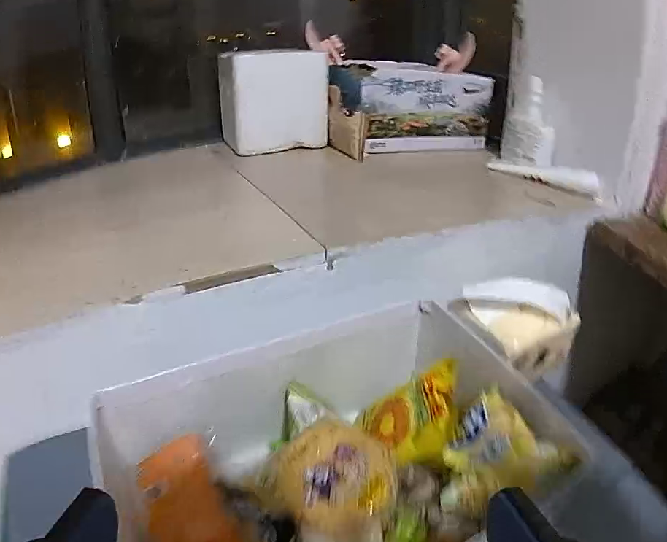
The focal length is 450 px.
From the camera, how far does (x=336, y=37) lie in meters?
0.81

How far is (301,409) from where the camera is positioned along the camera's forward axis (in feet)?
1.11

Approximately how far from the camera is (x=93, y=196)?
60.1 centimetres

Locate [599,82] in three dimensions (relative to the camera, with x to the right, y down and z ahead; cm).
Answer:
(44.6, -34.2, 61.9)

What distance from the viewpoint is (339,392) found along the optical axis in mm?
381

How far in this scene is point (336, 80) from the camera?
0.72m

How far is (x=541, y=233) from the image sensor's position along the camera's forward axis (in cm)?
58.1

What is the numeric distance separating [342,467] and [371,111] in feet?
1.98

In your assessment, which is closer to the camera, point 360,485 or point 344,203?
point 360,485

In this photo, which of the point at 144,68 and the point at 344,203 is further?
the point at 144,68

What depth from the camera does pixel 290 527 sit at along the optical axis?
0.26 m

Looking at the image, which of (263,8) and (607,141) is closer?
(607,141)

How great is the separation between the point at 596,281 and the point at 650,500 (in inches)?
19.03

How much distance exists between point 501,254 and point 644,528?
37.1cm

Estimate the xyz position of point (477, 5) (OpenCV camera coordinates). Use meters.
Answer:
(0.328, -0.622, 0.860)

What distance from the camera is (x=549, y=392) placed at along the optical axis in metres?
0.45

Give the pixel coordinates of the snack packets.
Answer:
[339,477]

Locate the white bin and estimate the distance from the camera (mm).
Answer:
[241,400], 331 mm

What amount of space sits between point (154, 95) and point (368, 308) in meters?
0.62
